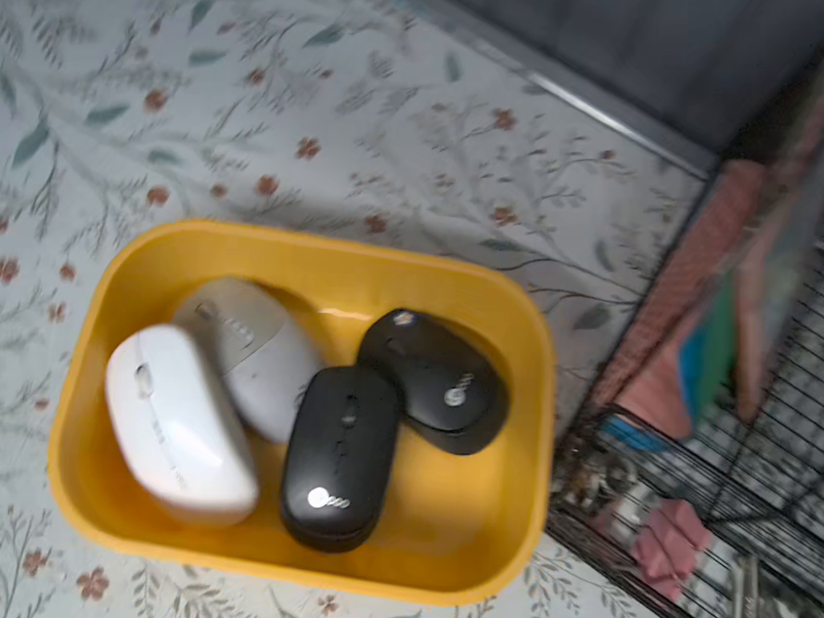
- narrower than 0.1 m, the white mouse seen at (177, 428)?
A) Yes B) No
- A
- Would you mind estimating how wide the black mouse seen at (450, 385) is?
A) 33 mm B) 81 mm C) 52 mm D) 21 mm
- C
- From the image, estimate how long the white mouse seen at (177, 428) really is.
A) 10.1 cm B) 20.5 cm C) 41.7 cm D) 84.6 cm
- A
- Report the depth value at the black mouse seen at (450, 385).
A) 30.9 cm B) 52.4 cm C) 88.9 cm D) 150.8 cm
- A
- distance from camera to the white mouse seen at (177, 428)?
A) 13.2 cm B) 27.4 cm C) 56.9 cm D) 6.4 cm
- B
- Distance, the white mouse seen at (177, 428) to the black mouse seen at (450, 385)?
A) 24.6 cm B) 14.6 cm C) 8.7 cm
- B
